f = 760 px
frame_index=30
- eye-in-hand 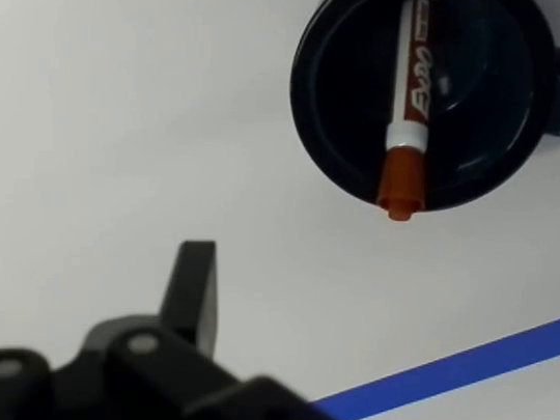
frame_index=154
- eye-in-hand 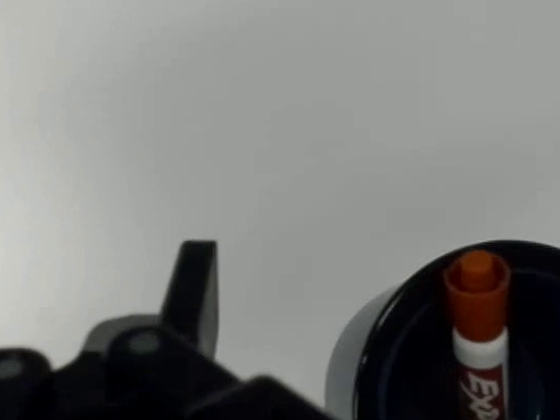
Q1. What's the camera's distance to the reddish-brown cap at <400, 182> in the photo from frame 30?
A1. 30.2 cm

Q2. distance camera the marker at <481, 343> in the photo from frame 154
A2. 23.2 cm

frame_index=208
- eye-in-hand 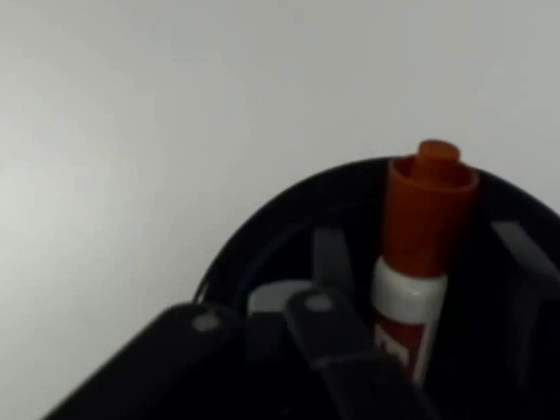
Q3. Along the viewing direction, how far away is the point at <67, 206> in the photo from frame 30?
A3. 43.2 cm

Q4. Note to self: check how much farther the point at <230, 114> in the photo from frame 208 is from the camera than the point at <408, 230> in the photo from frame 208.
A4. 11.5 cm

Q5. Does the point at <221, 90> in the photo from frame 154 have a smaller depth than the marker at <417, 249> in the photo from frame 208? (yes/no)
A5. No

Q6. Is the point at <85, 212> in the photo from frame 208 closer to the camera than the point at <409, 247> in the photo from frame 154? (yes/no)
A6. Yes

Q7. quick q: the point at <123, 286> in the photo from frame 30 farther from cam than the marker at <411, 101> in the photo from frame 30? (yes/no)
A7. Yes

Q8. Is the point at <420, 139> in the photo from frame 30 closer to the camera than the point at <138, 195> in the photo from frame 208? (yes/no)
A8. No

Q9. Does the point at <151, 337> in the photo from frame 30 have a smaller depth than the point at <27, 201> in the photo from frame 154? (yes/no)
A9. Yes

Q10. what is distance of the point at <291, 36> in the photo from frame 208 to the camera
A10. 28.3 cm

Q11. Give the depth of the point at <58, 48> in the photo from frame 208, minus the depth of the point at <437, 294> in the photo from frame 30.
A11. -16.7 cm

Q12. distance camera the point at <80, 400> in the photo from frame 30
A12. 11.1 cm

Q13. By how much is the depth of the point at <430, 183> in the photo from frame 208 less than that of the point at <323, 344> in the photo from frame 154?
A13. 16.2 cm

